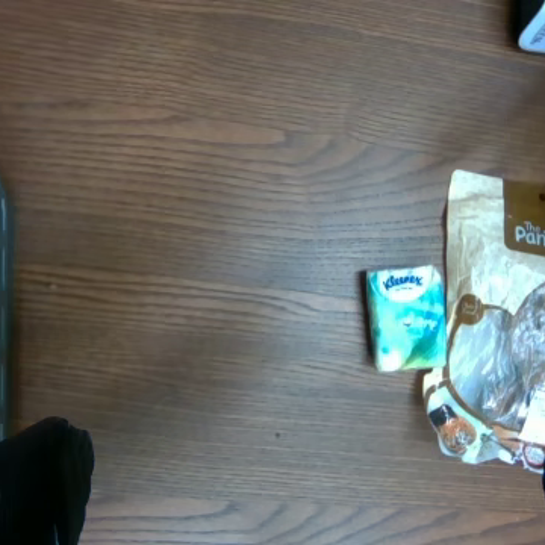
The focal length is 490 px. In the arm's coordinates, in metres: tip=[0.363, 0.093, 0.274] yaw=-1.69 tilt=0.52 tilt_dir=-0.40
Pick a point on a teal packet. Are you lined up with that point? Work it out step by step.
Teal packet: at (406, 289)
Where the gripper would land: (254, 334)
Gap right in the image ≈ 0.109 m
Gap up in the image ≈ 0.035 m
Image right, in the arm's axes = (cos(yaw), sin(yaw)) = (cos(-1.69), sin(-1.69)) = (-0.119, -0.993)
Image up, in the arm's axes = (-sin(yaw), cos(yaw)) = (0.993, -0.119)
Move = gap right · image right + gap up · image up = 0.109 · (-0.119, -0.993) + 0.035 · (0.993, -0.119) = (0.022, -0.112) m
Target = tip + move = (0.363, 0.093) + (0.022, -0.112) = (0.385, -0.019) m
Length of the move = √(0.022² + (-0.112)²) = 0.114 m
Lined up (within 0.02 m)? 0.114 ≥ 0.02, so no
